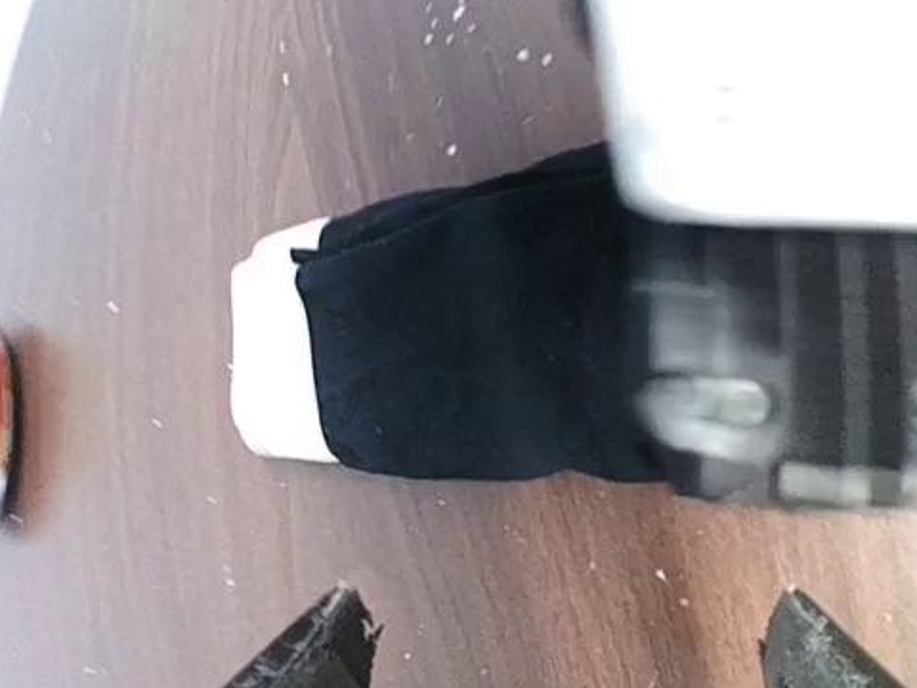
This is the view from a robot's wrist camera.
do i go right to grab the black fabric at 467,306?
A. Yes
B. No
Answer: B
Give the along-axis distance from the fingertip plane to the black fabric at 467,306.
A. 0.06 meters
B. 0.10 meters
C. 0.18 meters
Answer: B
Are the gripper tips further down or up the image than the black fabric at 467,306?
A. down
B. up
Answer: A
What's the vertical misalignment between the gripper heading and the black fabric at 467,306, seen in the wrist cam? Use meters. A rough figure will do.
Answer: Up by 0.01 meters
